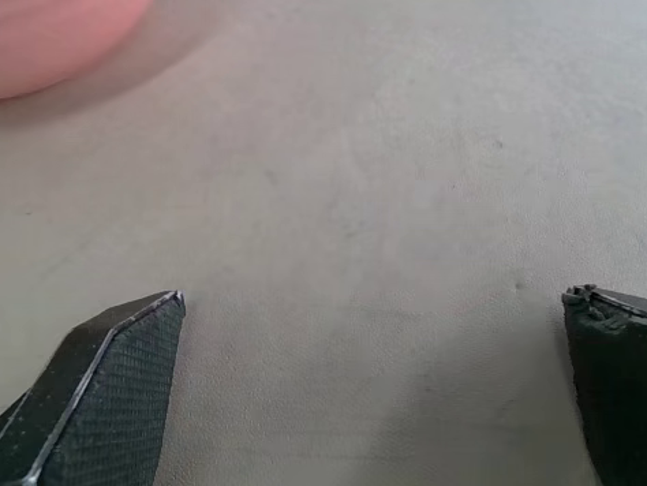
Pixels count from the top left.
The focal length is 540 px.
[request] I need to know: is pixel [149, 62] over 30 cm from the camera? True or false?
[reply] false
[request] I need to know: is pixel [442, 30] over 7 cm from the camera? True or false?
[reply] true
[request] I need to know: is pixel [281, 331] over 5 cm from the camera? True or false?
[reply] true
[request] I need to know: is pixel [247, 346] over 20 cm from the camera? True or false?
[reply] false
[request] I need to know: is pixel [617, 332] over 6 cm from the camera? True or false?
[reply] true
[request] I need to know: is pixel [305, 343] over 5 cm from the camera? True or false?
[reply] true
